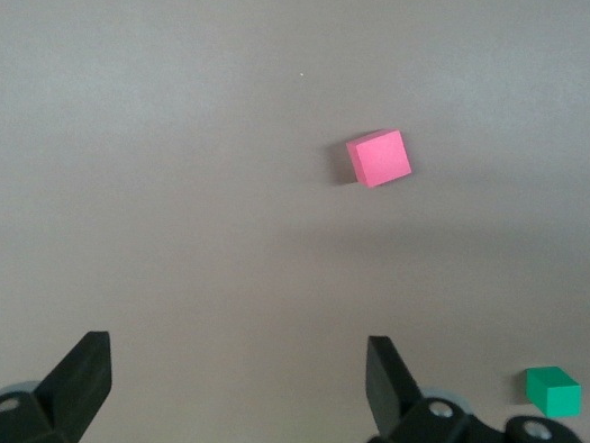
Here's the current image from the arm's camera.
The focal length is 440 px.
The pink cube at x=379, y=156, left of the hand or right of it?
right
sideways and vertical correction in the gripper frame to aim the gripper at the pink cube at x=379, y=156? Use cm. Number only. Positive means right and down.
15.5, -7.7
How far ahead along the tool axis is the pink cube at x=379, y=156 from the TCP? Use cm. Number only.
40.5
